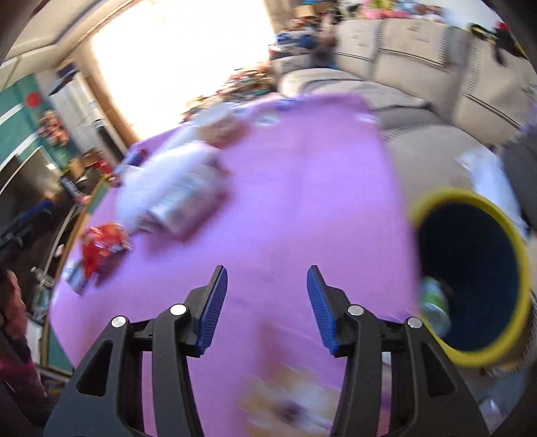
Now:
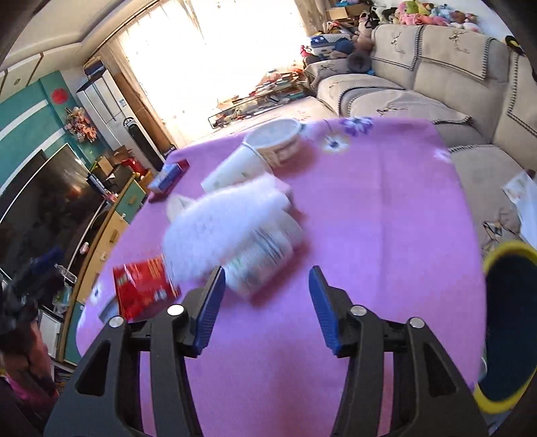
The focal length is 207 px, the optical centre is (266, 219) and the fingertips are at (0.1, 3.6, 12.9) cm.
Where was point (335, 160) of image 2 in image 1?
[265, 132]
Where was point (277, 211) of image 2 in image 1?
[199, 163]
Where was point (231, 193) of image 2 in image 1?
[168, 155]
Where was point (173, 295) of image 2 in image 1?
[125, 248]
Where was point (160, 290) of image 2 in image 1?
[115, 243]
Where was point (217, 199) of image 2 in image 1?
[156, 159]
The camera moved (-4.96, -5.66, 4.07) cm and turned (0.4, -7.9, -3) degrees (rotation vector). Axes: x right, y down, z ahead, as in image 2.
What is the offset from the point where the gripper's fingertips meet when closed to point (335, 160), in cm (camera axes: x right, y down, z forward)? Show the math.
Same point in image 1: (265, 132)
Lens distortion: too large to triangulate
Depth ≈ 28.3 cm
Right of the camera ≈ 10.1 cm
Down from the camera ≈ -8.7 cm
From the fingertips = (right, down, depth) − fingertips = (10.1, -8.7, 28.3) − (0.1, 3.6, 12.9) = (10.0, -12.3, 15.4) cm
Between the fingers? no
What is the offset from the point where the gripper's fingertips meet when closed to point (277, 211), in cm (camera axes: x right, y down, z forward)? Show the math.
Same point in image 1: (199, 163)
Lens distortion: too large to triangulate
Depth ≈ 18.2 cm
Right of the camera = (x − centre x) × depth / focal length = (277 − 266) × 18.2 / 207 = 1.0 cm
Down from the camera = (y − centre y) × depth / focal length = (211 − 219) × 18.2 / 207 = -0.7 cm
From the fingertips = (right, down, depth) − fingertips = (1.0, -0.7, 18.2) − (0.1, 3.6, 12.9) = (0.9, -4.3, 5.3) cm
Between the fingers? no
